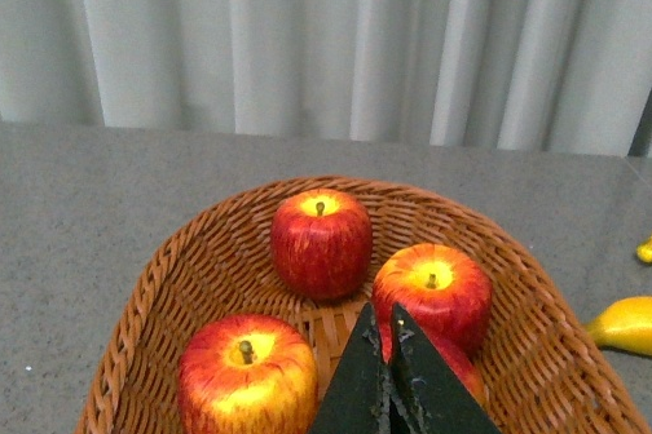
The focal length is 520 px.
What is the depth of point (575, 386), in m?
0.250
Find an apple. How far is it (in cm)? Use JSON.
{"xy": [321, 226], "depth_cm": 32.1}
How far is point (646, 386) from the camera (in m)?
0.322
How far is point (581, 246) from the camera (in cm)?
45.5
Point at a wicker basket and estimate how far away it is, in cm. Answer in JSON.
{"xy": [560, 404], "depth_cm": 25.4}
